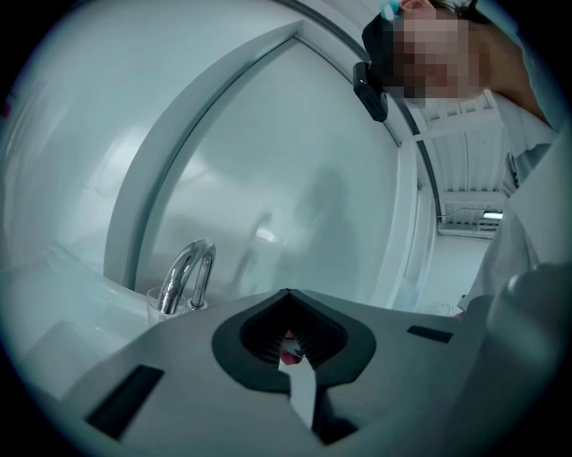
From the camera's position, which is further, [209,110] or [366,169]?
[366,169]

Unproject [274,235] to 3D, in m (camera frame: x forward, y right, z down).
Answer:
(0.534, -0.044, 0.033)

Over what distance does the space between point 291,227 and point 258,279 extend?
256 mm

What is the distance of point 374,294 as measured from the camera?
101.7cm

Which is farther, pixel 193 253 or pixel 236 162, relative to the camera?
pixel 236 162

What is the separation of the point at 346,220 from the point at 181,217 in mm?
774

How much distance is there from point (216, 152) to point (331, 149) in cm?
57.5

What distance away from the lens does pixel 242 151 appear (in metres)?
0.458

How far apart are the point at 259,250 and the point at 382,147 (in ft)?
4.543

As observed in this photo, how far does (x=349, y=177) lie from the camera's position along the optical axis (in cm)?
73.7

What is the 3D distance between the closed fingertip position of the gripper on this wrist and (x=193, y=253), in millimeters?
125

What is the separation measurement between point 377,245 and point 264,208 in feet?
3.107

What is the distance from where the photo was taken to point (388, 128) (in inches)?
41.52

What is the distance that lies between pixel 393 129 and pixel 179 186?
197.1 cm

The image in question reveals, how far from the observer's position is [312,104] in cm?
59.5

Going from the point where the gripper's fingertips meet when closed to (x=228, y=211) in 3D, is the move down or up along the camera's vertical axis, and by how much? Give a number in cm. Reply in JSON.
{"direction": "up", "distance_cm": 10.6}

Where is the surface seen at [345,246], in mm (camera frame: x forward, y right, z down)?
(739, 346, 115)

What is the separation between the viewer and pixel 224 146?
426mm

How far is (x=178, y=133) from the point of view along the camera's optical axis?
32.1 centimetres

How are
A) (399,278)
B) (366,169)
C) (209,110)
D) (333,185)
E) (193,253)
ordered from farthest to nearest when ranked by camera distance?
(399,278) → (366,169) → (333,185) → (209,110) → (193,253)

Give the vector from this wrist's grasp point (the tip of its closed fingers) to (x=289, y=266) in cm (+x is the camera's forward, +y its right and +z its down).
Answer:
(46.1, 0.6, 11.9)

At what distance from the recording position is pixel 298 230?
22.97 inches

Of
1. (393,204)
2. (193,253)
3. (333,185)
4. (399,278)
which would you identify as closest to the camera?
(193,253)

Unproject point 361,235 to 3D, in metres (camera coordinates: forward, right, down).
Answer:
(0.818, 0.498, 0.054)

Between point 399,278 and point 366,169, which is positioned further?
point 399,278

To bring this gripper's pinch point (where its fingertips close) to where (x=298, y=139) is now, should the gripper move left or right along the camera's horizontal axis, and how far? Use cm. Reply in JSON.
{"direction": "right", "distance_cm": 5.4}

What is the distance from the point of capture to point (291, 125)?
545 mm
